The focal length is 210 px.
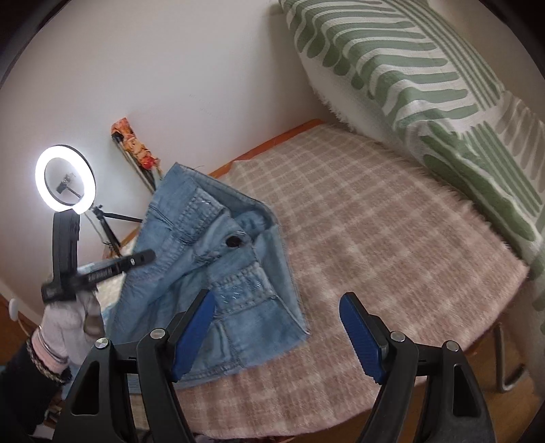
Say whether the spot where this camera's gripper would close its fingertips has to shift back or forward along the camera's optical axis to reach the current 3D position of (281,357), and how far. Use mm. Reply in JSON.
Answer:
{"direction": "forward", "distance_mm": 62}

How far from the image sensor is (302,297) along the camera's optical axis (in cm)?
23.4

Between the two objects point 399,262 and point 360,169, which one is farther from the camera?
point 360,169

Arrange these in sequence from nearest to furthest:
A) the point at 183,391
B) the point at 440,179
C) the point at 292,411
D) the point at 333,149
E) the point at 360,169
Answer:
the point at 292,411, the point at 183,391, the point at 440,179, the point at 360,169, the point at 333,149

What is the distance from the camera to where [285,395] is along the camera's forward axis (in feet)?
0.532

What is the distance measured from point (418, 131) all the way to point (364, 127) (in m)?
0.137

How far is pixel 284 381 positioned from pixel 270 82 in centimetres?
55.8

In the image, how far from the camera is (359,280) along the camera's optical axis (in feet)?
0.719

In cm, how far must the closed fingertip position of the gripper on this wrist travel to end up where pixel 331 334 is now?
10.6

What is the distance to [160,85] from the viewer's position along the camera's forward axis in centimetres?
33.5

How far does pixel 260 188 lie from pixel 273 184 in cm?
3.0

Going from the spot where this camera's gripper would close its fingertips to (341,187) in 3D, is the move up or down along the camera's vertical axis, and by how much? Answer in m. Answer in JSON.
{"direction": "up", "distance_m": 0.114}

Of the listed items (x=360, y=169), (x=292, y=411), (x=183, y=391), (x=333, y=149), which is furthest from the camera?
(x=333, y=149)

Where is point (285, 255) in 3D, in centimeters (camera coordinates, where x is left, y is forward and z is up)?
(-1.2, 26.8, -2.8)

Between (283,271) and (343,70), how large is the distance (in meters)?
0.384

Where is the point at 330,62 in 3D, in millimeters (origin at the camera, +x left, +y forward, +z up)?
(-109, 303, 343)

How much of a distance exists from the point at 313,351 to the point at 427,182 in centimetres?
29.2

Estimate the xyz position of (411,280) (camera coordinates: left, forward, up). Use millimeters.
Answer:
(-149, 190, -52)

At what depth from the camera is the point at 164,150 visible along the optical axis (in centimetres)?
44.9

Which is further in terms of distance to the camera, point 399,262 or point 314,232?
point 314,232

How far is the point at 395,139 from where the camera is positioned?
0.306 metres

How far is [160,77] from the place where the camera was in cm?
32.3

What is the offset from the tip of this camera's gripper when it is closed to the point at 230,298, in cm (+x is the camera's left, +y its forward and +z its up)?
(5.9, 12.2, -4.6)

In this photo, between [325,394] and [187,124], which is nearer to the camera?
[325,394]

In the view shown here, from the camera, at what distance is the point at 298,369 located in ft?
0.581

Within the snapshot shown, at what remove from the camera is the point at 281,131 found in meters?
0.496

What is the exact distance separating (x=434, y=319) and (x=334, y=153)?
0.361 meters
